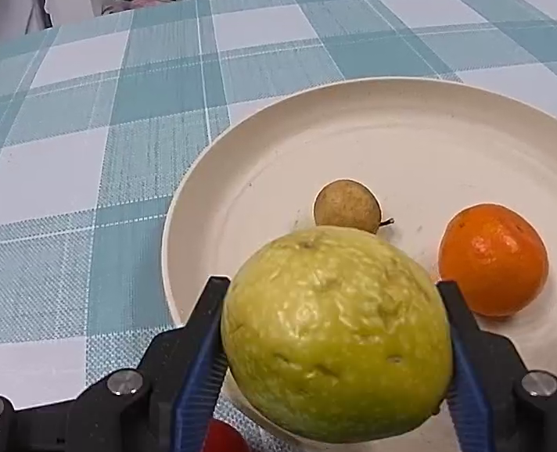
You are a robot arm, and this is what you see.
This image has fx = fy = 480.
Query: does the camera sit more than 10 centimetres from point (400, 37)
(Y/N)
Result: Y
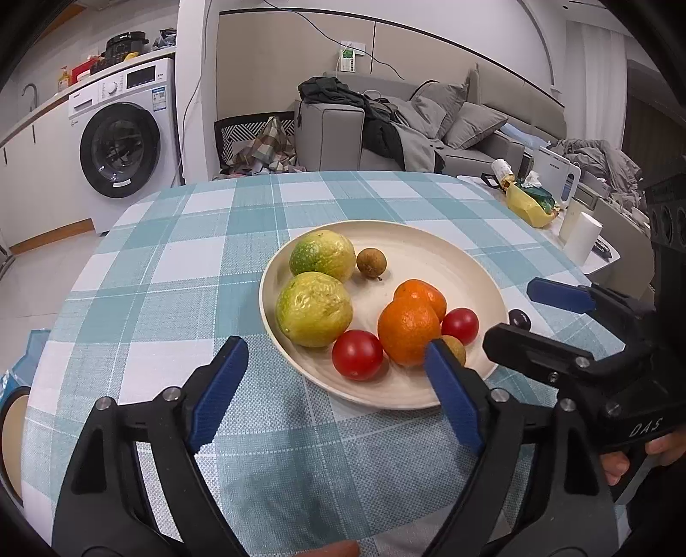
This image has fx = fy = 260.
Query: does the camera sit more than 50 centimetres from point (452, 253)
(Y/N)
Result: N
